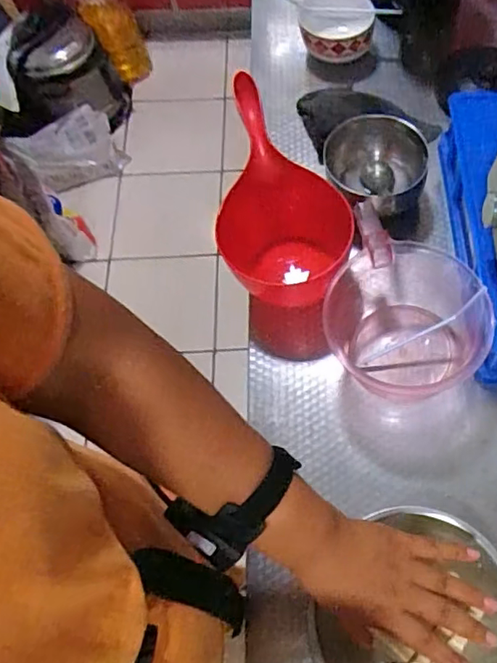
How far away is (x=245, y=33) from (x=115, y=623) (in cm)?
244.6

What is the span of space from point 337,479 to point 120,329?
0.31m

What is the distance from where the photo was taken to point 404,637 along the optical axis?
1.351ft

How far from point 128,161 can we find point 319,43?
3.905 feet

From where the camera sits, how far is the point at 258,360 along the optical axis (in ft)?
2.08

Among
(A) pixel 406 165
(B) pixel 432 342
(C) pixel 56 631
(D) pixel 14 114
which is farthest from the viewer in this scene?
(D) pixel 14 114

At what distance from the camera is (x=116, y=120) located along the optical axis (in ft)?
6.37

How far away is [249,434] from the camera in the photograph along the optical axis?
1.370 feet

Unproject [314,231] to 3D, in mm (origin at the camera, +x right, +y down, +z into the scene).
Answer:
(91, -117, 681)

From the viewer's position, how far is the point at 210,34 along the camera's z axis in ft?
7.79

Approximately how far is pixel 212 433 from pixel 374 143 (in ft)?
1.64

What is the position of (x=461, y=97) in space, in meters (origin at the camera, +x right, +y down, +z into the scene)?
(0.280, -0.295, 0.689)

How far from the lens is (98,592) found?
0.29 m

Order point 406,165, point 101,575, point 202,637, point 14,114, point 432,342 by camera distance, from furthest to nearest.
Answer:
point 14,114
point 406,165
point 432,342
point 202,637
point 101,575

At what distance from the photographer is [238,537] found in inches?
17.34

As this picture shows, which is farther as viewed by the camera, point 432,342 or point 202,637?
point 432,342

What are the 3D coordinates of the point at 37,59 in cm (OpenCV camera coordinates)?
(-53.2, -73.2, 178.2)

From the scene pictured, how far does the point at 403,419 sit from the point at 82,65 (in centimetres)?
162.8

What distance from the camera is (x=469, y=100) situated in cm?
68.0

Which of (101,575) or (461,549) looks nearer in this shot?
(101,575)

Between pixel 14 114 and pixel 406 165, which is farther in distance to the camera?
pixel 14 114

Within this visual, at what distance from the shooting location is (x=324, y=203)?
2.158 ft

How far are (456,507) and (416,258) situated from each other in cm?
27.1
